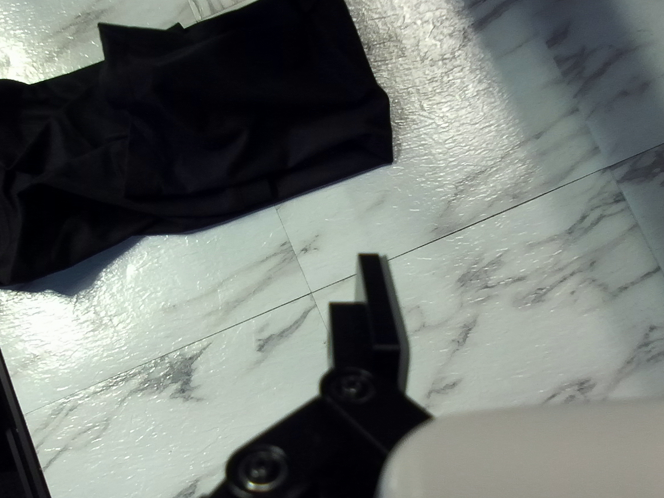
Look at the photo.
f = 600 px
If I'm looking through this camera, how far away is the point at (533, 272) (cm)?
Around 57.6 centimeters.

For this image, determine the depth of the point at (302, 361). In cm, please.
Around 56.8 centimeters.

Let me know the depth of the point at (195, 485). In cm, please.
Around 55.4 centimeters.

